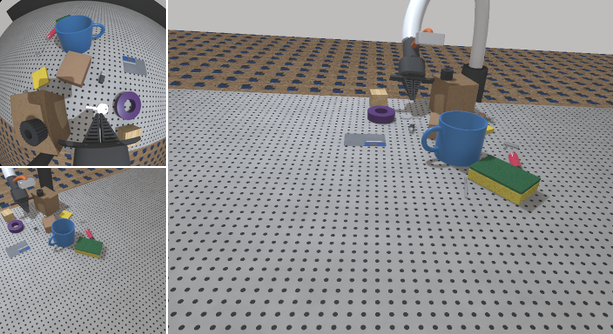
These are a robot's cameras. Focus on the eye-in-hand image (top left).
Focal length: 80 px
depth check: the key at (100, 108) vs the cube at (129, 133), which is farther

the key

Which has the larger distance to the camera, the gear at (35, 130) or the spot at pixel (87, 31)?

the spot at pixel (87, 31)

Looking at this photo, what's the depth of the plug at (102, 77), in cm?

about 16.6 cm

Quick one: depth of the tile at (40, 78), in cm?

about 17.9 cm

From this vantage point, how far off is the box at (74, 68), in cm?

about 15.1 cm

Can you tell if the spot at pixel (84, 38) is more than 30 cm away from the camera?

nope

